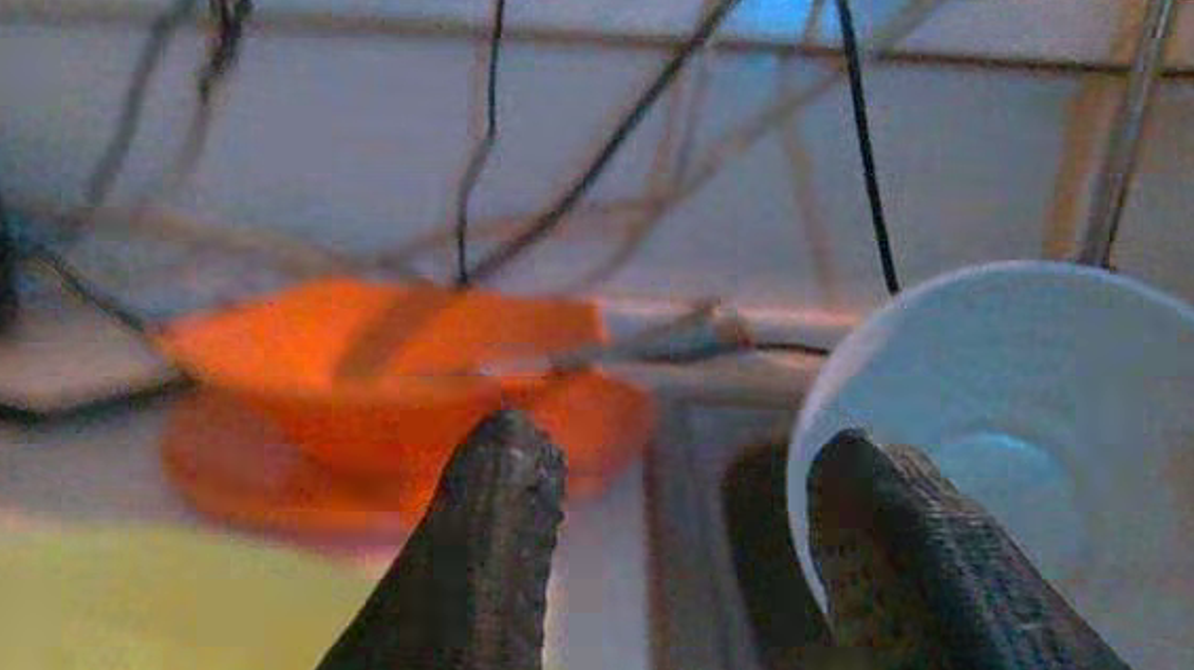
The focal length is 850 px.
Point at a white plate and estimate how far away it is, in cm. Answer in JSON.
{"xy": [1064, 389], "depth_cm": 32.1}
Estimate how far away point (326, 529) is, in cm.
33.0
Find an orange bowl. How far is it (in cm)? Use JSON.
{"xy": [413, 356], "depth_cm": 45.3}
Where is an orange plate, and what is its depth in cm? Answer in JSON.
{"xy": [237, 472], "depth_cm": 35.5}
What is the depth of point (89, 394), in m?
0.440
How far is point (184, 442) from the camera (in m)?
0.375
